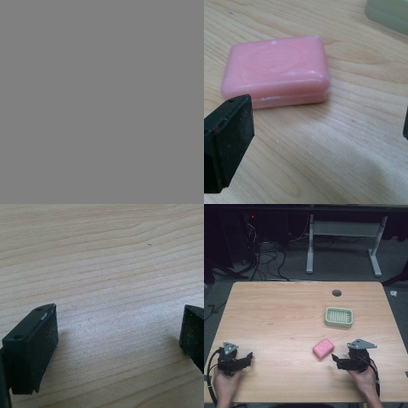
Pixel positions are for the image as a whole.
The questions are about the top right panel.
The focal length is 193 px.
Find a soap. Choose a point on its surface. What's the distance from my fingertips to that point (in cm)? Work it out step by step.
Where the fingertips would meet: pixel (327, 112), depth ≈ 11.2 cm
Soap: pixel (276, 70), depth ≈ 13.6 cm
Forward = object depth - fingertip depth = 13.6 - 11.2 = 2.4 cm
Right of the fingertips ≈ -3.4 cm
Down from the fingertips ≈ -2.8 cm
Distance = √(forward² + right² + down²) = √(2.4² + (-3.4)² + (-2.8)²) = 5.0 cm
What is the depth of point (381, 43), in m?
0.183
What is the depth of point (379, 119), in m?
0.140
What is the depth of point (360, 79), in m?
0.161
